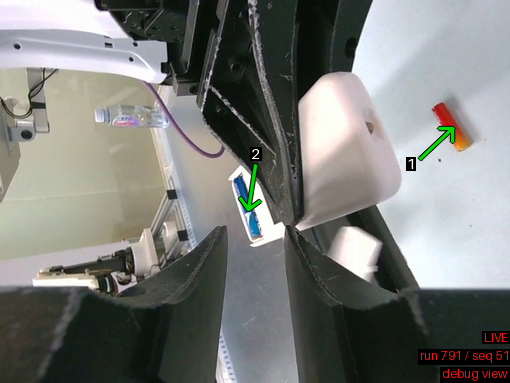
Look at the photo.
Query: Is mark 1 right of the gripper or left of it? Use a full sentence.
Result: From the hand's current position, mark 1 is to the right.
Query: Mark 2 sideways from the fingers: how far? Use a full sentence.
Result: The lateral move that lines the hand up with mark 2 is 0.6 centimetres to the left.
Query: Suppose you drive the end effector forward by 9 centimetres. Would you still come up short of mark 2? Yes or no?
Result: no
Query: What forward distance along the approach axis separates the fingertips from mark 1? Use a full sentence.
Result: The remaining forward travel before the fingers are even with mark 1 is 11.8 centimetres.
